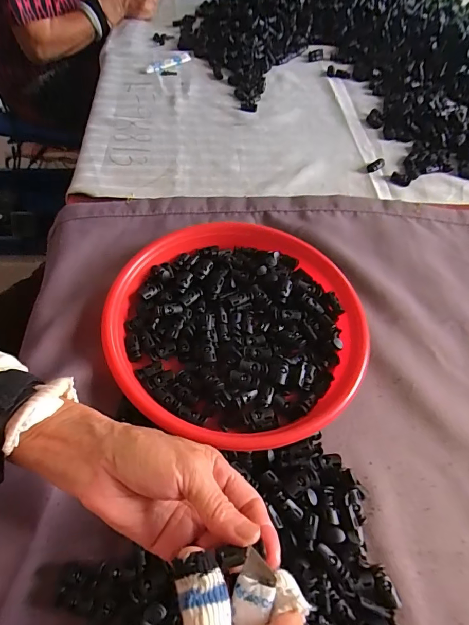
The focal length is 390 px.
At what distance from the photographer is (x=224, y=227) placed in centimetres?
46.1

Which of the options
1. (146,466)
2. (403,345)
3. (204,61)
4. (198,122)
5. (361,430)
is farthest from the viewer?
(204,61)

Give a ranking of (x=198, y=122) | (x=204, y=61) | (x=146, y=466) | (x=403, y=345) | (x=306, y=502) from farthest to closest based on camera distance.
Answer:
(x=204, y=61)
(x=198, y=122)
(x=403, y=345)
(x=306, y=502)
(x=146, y=466)

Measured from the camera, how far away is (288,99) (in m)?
0.684

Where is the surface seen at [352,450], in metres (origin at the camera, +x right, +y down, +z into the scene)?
(0.101, 0.123, 0.357)

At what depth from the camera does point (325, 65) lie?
2.516 feet

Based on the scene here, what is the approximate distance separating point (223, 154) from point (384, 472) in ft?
1.528

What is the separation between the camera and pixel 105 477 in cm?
22.5

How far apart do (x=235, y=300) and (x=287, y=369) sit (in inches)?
3.50

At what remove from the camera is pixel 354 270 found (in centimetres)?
46.4

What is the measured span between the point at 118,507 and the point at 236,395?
15.5cm

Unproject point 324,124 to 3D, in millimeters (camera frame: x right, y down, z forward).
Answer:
(141, -304, 655)

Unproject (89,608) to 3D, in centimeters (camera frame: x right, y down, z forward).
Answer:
(-10.4, 21.2, 26.6)

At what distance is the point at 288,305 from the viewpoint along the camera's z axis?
418 mm

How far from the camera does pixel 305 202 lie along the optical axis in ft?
1.717

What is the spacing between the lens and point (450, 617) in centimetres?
30.0

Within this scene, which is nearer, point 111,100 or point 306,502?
point 306,502

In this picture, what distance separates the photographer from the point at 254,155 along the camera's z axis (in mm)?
590

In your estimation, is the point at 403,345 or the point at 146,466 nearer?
the point at 146,466

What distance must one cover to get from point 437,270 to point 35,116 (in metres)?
1.029

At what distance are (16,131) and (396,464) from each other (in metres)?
1.096

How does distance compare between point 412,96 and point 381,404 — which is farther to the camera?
point 412,96

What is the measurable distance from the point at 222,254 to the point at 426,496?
302mm
